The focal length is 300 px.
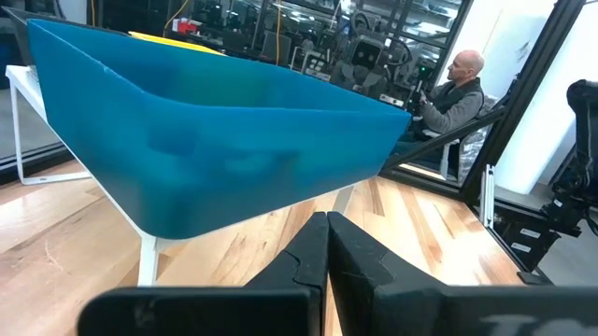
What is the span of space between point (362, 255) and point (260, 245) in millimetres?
322

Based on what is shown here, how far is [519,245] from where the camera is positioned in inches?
29.94

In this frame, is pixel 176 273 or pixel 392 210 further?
pixel 392 210

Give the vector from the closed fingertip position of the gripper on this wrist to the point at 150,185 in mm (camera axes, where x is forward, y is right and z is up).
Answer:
(15, -72, 13)

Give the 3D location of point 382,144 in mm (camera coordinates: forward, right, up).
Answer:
(264, 71, 23)

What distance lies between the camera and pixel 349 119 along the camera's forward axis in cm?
19.1

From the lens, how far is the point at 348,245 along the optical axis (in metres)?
0.077

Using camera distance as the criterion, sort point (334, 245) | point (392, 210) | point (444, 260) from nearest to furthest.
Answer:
point (334, 245)
point (444, 260)
point (392, 210)

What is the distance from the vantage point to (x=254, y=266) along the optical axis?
0.341 meters

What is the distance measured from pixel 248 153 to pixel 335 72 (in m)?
0.389

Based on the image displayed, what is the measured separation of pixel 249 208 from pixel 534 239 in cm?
86.3

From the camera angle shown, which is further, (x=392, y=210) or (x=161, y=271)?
(x=392, y=210)

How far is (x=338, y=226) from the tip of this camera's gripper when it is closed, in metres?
0.019

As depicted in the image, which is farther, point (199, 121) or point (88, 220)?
point (88, 220)

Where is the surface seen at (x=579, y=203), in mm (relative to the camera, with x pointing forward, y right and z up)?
(717, 668, -79)

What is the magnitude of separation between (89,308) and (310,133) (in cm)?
14.0

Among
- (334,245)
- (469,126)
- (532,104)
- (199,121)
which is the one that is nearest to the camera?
(334,245)

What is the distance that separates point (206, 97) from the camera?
1.026 feet

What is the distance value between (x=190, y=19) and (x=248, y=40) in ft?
2.591

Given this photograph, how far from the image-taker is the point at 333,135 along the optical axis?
0.187 m

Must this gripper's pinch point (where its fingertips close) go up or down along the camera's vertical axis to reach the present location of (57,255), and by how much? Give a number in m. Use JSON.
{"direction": "down", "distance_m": 0.060}

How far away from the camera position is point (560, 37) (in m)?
0.582

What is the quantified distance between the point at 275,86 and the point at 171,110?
0.282 m

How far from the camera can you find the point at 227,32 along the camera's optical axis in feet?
12.570

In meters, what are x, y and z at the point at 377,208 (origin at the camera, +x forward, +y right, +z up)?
(0.574, 0.146, -0.072)

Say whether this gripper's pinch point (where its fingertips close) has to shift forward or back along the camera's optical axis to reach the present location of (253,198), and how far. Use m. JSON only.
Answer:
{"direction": "forward", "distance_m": 0.053}

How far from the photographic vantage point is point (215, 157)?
0.126 m
